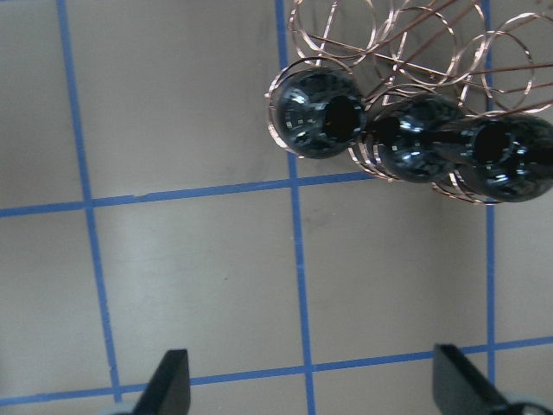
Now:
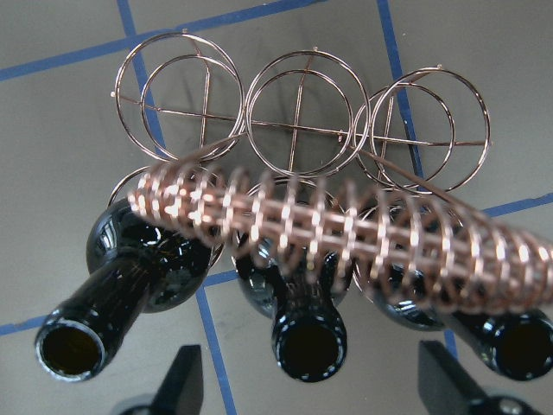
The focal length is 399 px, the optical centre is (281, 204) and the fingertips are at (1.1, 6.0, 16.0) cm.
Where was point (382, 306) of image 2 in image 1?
[482, 182]
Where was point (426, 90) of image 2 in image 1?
[517, 40]
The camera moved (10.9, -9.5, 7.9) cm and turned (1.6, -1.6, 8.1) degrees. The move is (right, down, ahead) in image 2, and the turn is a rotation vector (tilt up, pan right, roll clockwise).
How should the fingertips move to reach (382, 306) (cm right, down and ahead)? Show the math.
Match in image 1: (482, 182)
Lens distortion: small
With the camera's turn undone = (482, 182) rotated by (-1.6, 1.6, -8.1) degrees = (491, 164)
Shift in y = 164 - 306 = -142 px
Pixels from centre = 164 - 204 = -40 px
Depth = (focal length * move down - pixels from centre * move ahead) / shift = (399 * (-9.5) - (-40) * 7.9) / (-142) = (-3790.5 - (-316)) / (-142) = -3474.5 / (-142) = 24.5 cm
Right of the camera = (x - centre x) * depth / focal length = (382 - 281) * 24.5 / 399 = 6.2 cm
Down from the camera = (y - centre y) * depth / focal length = (306 - 204) * 24.5 / 399 = 6.3 cm
From the fingertips = (right, down, depth) - fingertips = (6.2, 6.3, 24.5) - (1.1, 6.0, 16.0) = (5.1, 0.3, 8.5) cm
Between the fingers? no
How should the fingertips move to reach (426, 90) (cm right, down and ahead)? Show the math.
Match in image 1: (517, 40)
Lens distortion: small
With the camera's turn undone = (517, 40) rotated by (-1.6, 1.6, -8.1) degrees = (504, 18)
Shift in x = 504 - 426 = 78 px
Pixels from centre = 504 - 281 = 223 px
Depth = (focal length * move right - pixels from centre * move ahead) / shift = (399 * 10.9 - 223 * 7.9) / 78 = (4349.1 - 1761.7) / 78 = 2587.4 / 78 = 33.2 cm
Right of the camera = (x - centre x) * depth / focal length = (426 - 281) * 33.2 / 399 = 12.1 cm
Down from the camera = (y - centre y) * depth / focal length = (90 - 204) * 33.2 / 399 = -9.5 cm
From the fingertips = (right, down, depth) - fingertips = (12.1, -9.5, 33.2) - (1.1, 6.0, 16.0) = (11.0, -15.5, 17.2) cm
Between the fingers? no
